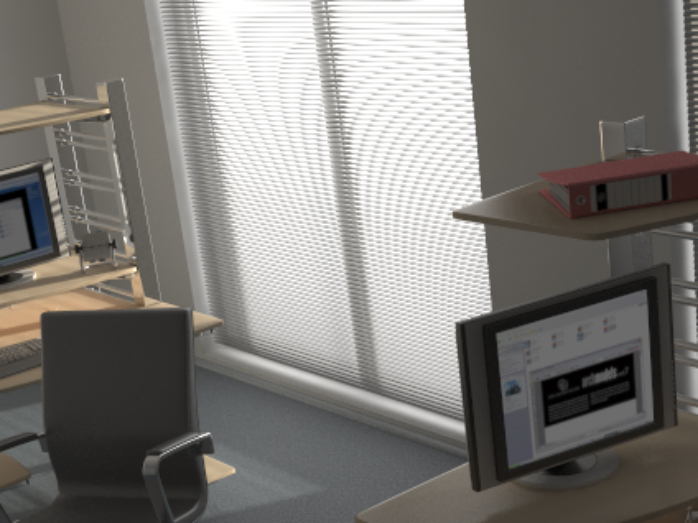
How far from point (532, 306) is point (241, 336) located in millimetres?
3778

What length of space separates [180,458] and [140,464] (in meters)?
0.14

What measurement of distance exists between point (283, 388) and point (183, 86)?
4.61 feet

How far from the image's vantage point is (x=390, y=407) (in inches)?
234

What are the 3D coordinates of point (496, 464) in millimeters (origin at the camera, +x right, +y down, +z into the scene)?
(308, 426, 3064)

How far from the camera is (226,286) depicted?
6.66 metres

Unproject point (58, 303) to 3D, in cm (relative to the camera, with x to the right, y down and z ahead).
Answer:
(-112, 16, 556)

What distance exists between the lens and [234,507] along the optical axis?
5317mm

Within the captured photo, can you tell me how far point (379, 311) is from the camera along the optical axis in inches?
229

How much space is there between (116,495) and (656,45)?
206 cm

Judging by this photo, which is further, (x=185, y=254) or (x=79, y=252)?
(x=185, y=254)

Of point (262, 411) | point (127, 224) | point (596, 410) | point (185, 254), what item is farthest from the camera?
point (185, 254)

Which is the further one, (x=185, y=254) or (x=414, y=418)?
(x=185, y=254)

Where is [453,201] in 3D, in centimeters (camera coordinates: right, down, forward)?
(37, -21, 532)

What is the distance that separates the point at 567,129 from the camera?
185 inches

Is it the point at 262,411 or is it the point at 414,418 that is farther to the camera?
the point at 262,411

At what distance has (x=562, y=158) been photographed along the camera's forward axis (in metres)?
4.75

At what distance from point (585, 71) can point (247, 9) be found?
2013 mm

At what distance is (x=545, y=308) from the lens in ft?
9.97

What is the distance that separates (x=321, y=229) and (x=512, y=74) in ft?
4.61

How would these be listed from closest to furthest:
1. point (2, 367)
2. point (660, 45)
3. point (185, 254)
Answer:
point (660, 45)
point (2, 367)
point (185, 254)

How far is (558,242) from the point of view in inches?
191

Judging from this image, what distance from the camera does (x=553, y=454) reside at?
312 centimetres
